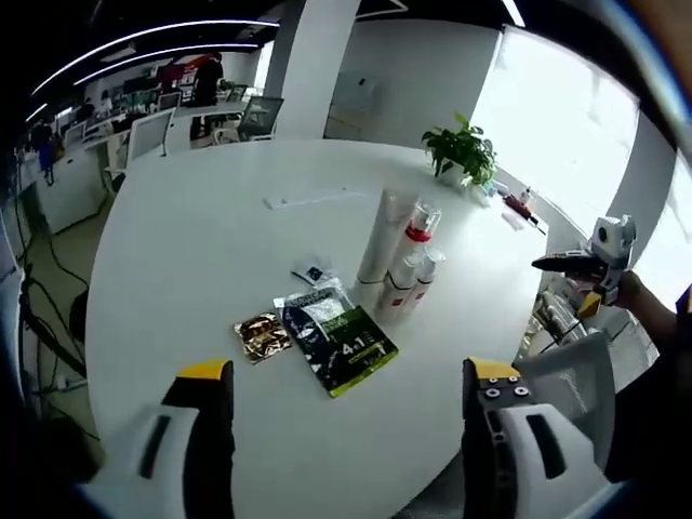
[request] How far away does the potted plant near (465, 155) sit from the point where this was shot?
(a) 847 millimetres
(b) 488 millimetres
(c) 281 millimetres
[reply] a
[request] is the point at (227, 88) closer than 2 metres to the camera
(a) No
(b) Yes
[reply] a
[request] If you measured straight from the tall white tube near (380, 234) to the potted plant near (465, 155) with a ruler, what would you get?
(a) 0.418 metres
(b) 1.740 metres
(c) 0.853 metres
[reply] c
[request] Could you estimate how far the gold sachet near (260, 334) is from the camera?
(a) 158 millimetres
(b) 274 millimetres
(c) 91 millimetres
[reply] b
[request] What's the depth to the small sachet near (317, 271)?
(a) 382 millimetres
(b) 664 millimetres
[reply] a
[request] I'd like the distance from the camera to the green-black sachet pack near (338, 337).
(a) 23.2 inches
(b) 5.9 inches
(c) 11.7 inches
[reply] c
